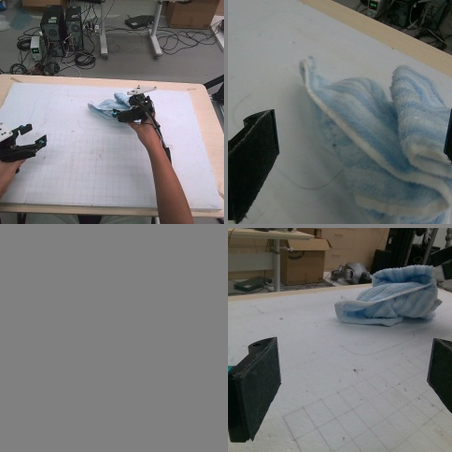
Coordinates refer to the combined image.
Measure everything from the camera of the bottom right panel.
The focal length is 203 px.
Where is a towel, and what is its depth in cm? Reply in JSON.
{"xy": [397, 300], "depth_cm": 34.2}
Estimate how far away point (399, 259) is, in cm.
209.2
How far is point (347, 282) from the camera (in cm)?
248.6
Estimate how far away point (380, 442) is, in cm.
16.6
